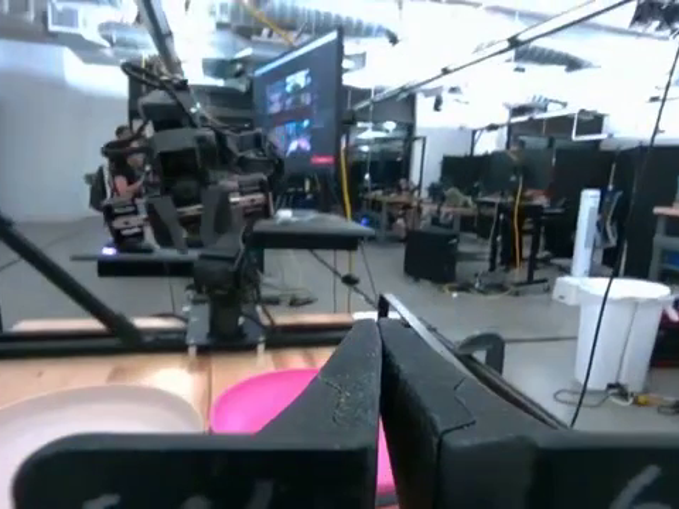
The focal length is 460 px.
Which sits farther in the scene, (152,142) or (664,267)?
(664,267)

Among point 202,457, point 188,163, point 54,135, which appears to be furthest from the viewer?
point 54,135

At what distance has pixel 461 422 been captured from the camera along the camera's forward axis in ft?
0.199

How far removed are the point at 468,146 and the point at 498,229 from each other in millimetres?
1186

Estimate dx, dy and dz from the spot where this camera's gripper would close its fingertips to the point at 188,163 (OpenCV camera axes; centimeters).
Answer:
(-17.9, -12.1, 40.4)

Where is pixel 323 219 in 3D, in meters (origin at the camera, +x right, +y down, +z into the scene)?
(-0.045, -0.096, 1.283)

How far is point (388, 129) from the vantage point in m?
4.707

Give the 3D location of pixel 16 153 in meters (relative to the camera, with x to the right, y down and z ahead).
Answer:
(-2.733, -0.855, 3.841)

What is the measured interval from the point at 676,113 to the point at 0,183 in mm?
6153

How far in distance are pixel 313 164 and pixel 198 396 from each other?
2.464ft

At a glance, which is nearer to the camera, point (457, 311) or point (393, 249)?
point (457, 311)

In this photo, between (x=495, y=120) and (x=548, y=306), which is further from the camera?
(x=495, y=120)

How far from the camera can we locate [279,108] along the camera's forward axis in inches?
52.17

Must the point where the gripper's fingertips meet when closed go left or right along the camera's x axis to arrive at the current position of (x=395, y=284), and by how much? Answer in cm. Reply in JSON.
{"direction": "right", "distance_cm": 44.8}

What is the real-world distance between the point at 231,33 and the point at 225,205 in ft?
12.638

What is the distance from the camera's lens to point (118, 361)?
0.638 m

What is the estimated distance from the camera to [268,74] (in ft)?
4.522

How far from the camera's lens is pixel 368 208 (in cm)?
479.7

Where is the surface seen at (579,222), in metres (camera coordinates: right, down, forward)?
(1.907, -0.253, 3.638)

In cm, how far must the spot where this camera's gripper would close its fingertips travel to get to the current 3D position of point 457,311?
320.8

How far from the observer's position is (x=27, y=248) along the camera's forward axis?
613 millimetres

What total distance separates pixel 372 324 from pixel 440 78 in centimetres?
493.2

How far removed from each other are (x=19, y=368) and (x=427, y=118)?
4.566 meters

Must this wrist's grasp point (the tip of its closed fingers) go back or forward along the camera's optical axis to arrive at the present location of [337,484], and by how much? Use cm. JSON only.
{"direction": "back", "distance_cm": 7.5}

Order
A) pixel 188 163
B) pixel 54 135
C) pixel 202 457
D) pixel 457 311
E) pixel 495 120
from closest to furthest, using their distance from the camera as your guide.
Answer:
pixel 202 457
pixel 188 163
pixel 457 311
pixel 54 135
pixel 495 120

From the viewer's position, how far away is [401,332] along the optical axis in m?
0.096

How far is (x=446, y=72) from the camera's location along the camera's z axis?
4.441 metres
